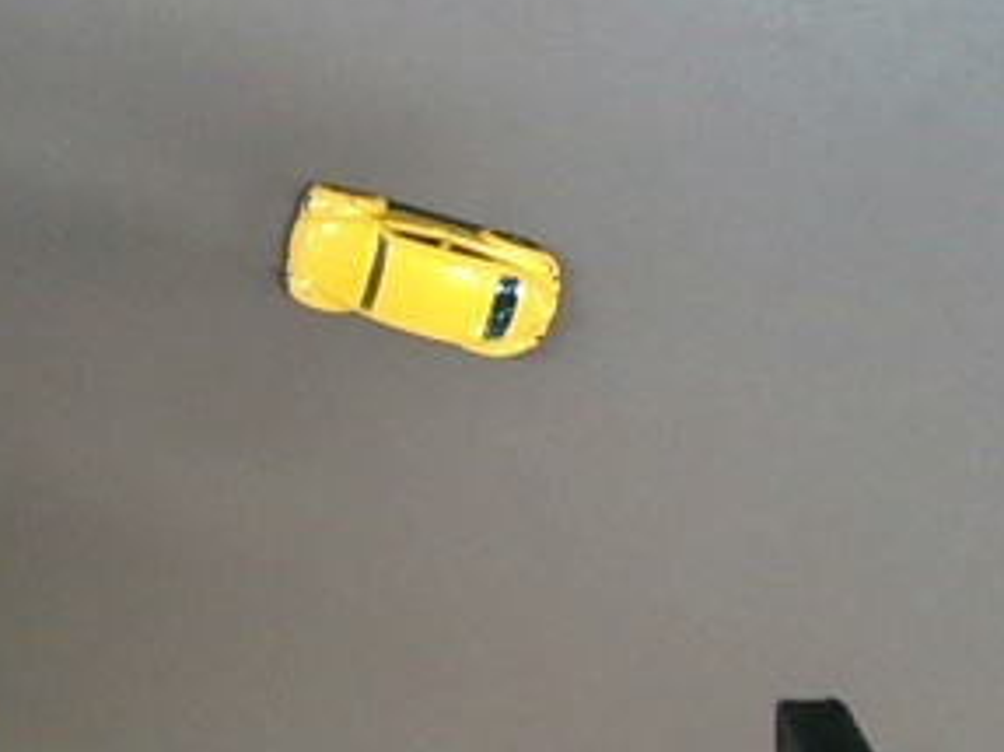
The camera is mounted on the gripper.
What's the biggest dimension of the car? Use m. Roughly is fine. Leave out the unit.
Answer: 0.10
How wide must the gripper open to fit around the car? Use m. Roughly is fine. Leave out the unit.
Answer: 0.04
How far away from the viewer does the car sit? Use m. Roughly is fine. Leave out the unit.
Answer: 0.49
